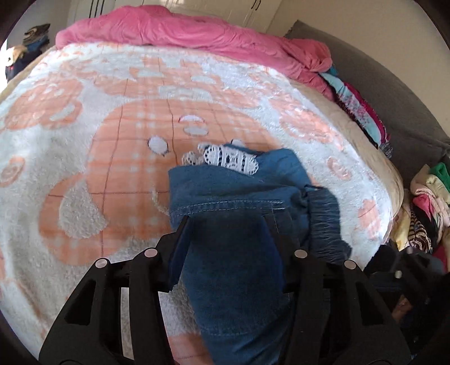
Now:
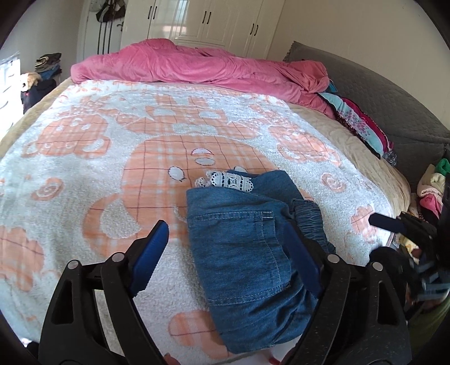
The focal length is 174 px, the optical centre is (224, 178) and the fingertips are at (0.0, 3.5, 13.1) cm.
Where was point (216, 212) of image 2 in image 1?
[210, 201]
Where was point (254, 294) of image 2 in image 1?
[261, 319]
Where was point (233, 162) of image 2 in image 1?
[230, 134]
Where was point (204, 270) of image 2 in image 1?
[193, 284]
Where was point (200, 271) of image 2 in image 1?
[188, 284]
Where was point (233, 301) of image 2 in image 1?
[236, 332]
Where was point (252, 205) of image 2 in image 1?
[259, 192]
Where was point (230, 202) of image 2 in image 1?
[229, 186]
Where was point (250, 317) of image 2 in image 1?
[254, 345]
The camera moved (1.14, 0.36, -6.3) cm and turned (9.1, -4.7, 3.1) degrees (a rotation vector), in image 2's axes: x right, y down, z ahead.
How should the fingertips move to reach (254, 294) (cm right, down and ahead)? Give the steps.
In image 1: (261, 319)
Lens distortion: too large to triangulate
Estimated depth ≈ 12.7 cm
Right of the camera ≈ 2.7 cm
Down from the camera ≈ 10.2 cm
From the fingertips = (right, down, depth) - fingertips = (2.7, 10.2, 12.7) - (0.0, 3.5, 13.1) = (2.7, 6.7, -0.4) cm
Between the fingers? no
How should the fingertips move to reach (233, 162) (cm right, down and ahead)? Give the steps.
In image 1: (230, 134)
Lens distortion: small
Without the rotation = (230, 134) rotated by (-9.1, 4.7, -3.1) degrees = (242, 162)
Disparity in x = 242 - 233 = 9 px, too small to triangulate
Estimated depth ≈ 33.1 cm
Right of the camera ≈ 1.8 cm
Down from the camera ≈ -3.2 cm
From the fingertips = (right, down, depth) - fingertips = (1.8, -3.2, 33.1) - (0.0, 3.5, 13.1) = (1.8, -6.7, 20.0) cm
Between the fingers? no
